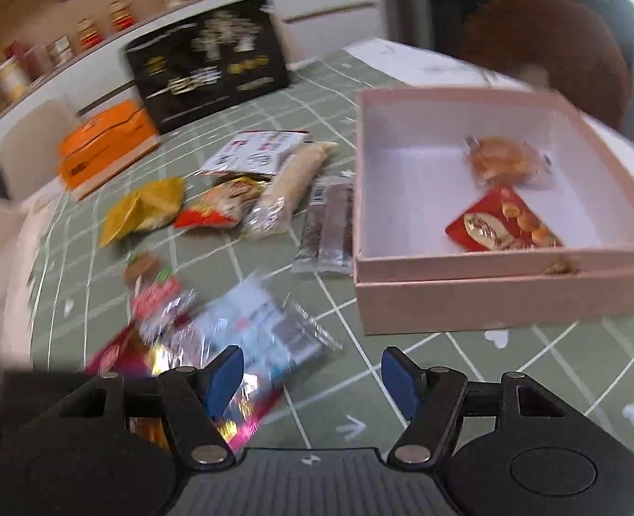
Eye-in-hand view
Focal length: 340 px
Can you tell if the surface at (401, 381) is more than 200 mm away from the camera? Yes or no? No.
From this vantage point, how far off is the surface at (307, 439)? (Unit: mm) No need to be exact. 165
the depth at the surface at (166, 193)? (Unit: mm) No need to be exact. 310
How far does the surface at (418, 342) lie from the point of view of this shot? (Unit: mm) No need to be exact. 190
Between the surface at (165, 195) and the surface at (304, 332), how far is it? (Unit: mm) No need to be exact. 204
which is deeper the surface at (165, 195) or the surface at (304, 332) surface at (165, 195)
